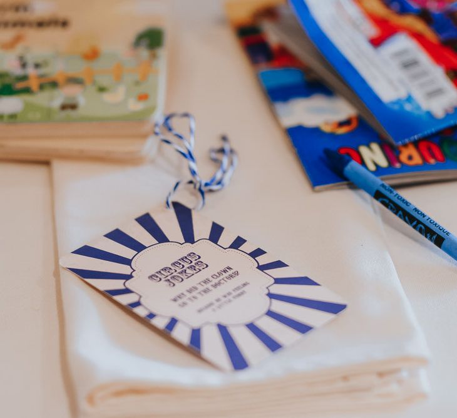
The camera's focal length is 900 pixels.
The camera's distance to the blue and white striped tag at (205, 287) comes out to 285 mm.
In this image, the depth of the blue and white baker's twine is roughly 347 mm.
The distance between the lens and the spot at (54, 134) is 358 mm.
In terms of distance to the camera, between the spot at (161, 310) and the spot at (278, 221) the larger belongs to the spot at (278, 221).
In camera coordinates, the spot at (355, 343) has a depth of 268 mm.
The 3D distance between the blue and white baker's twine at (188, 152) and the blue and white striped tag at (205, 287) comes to 78 mm.
